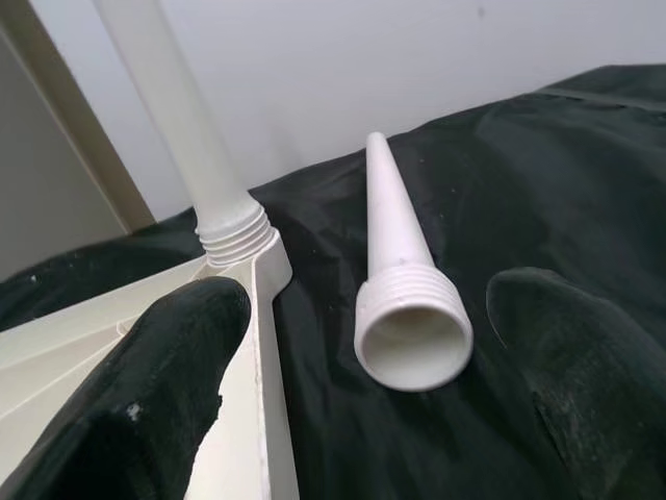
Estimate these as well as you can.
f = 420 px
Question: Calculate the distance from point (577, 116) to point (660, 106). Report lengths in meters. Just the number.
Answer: 0.05

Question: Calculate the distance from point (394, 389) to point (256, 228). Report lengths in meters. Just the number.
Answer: 0.14

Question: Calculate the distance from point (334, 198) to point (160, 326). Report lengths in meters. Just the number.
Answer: 0.28

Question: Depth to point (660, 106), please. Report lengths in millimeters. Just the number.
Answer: 297

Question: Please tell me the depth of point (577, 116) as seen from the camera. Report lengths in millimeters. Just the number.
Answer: 336

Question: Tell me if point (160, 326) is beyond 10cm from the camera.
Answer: No.

